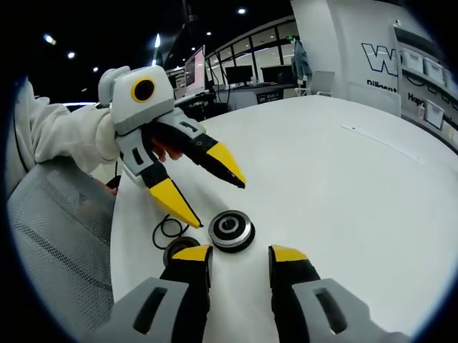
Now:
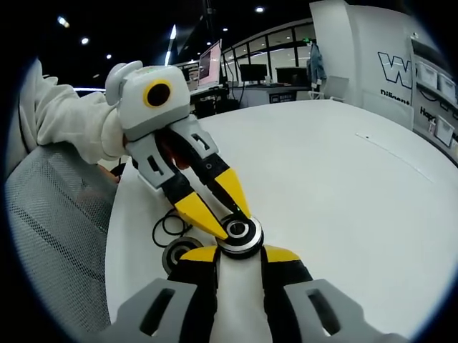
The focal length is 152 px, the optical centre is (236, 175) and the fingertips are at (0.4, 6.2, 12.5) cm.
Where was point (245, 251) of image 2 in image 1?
[236, 245]
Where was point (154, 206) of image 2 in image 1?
[152, 212]
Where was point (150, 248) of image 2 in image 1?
[150, 251]
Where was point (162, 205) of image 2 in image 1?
[159, 211]
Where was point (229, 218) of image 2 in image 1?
[221, 215]
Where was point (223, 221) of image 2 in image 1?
[216, 219]
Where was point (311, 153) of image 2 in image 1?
[298, 149]
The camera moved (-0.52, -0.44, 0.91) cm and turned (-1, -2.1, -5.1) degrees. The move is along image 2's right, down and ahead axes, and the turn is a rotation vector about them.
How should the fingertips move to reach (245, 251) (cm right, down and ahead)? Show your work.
Same point in image 1: (236, 245)
Lens distortion: too large to triangulate
Depth: about 11.0 cm
Right of the camera: about 0.7 cm
Down from the camera: about 6.1 cm
From the fingertips = (right, down, depth) - fingertips = (0.7, 6.1, 11.0) - (0.4, 6.2, 12.5) = (0.3, -0.1, -1.5) cm
If I closed now, would that point be between the fingertips? yes
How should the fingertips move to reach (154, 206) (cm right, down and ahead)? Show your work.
Same point in image 1: (152, 212)
Lens distortion: too large to triangulate
Depth: about 18.6 cm
Right of the camera: about -11.5 cm
Down from the camera: about 4.3 cm
From the fingertips = (right, down, depth) - fingertips = (-11.5, 4.3, 18.6) - (0.4, 6.2, 12.5) = (-11.9, -1.9, 6.1) cm
If I closed now, would that point be between the fingertips? no
